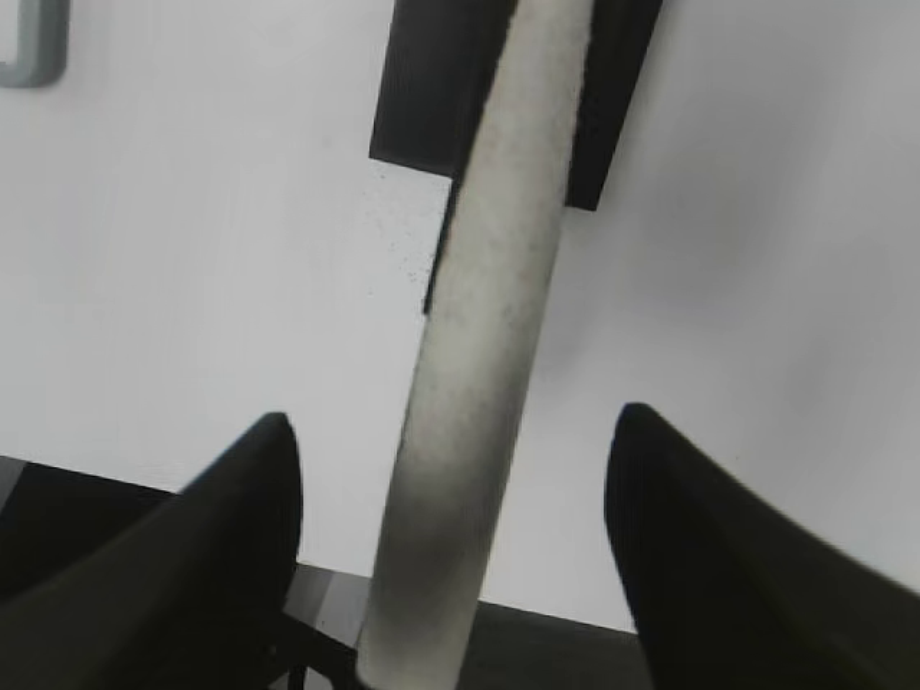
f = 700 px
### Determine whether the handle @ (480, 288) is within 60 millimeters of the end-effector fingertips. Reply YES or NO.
YES

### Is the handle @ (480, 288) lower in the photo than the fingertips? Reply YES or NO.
NO

